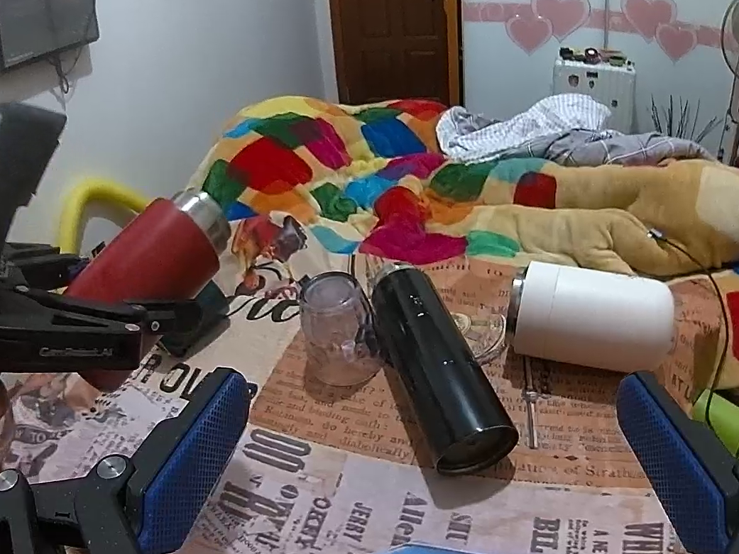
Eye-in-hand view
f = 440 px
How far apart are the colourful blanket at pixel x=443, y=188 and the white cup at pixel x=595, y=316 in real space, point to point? The colourful blanket at pixel x=443, y=188 and the white cup at pixel x=595, y=316 sit about 57.4 centimeters from each other.
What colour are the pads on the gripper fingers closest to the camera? The pads on the nearest gripper fingers are blue.
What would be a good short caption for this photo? Robot grippers and drinkware on a bed
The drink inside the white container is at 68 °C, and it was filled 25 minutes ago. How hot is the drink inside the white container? The drink inside the white container is at 68 °C.
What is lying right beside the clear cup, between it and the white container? A black cylindrical flask is lying next to the clear cup.
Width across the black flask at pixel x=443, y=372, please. Side to side, the width of the black flask at pixel x=443, y=372 is about 5.8 centimeters.
